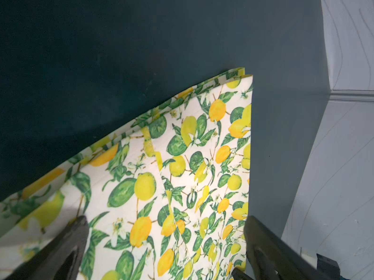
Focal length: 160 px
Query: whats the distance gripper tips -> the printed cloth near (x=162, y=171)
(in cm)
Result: 4.6 cm
